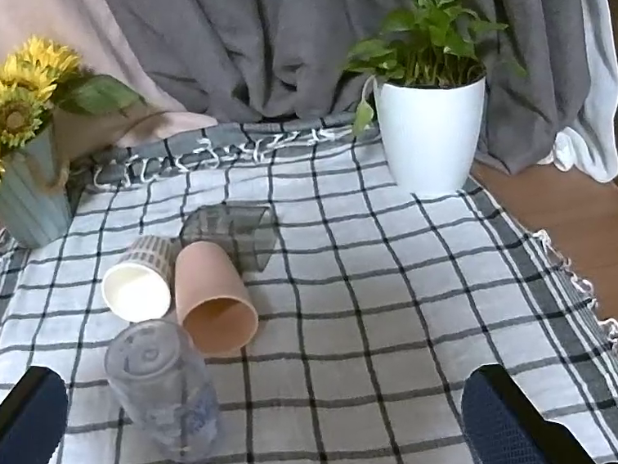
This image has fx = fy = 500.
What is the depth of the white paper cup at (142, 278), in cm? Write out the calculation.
True size ≈ 7.4 cm
Edge pixels: (103, 276), (173, 281)
Size in the image = √((173 - 103)² + (281 - 276)²) = 70 px
Distance from the camera = focal length · true size / size in the image = 500 · 7.4 / 70 = 52.9 cm
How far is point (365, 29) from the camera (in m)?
0.701
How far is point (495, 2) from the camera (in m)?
0.563
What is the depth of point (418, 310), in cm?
47.6
